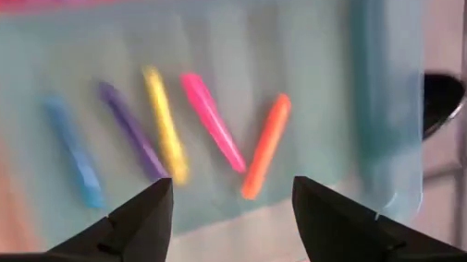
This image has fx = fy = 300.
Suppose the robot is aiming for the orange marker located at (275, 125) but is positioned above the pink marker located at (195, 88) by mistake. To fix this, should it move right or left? Right
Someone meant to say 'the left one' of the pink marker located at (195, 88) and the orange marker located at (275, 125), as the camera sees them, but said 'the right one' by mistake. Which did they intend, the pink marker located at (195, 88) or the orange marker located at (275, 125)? The pink marker
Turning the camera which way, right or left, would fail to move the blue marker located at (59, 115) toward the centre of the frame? Right
